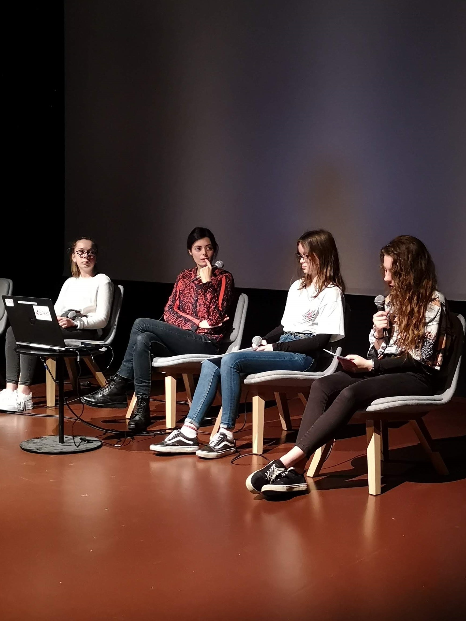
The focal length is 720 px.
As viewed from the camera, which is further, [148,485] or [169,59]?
[169,59]

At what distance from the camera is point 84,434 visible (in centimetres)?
402

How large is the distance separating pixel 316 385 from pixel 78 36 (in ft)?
16.8

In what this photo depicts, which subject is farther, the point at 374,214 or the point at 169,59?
the point at 169,59

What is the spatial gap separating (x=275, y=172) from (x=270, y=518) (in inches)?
129

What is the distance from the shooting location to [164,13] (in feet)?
20.4

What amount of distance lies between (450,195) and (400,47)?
3.55 ft

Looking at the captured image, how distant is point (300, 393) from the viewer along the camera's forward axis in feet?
16.1

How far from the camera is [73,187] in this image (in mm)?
7117

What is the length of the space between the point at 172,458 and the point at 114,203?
3724mm

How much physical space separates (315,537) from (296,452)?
48 centimetres

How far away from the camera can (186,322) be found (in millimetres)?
4328

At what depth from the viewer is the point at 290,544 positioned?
2.55m

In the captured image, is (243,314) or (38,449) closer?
(38,449)

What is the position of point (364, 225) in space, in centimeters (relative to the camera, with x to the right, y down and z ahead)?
(93, -60, 508)

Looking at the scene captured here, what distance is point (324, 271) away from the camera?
3762 mm

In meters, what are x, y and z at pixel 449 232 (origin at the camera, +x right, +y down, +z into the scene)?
(1.40, -0.50, 4.67)

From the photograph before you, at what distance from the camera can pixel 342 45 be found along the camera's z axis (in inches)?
201

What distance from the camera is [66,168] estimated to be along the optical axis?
7.15 metres

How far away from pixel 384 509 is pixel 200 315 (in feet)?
5.90

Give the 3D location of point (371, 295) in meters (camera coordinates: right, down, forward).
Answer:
(0.96, -0.11, 5.02)

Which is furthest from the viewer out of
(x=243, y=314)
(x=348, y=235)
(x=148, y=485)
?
(x=348, y=235)

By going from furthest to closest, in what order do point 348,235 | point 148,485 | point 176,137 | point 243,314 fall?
1. point 176,137
2. point 348,235
3. point 243,314
4. point 148,485
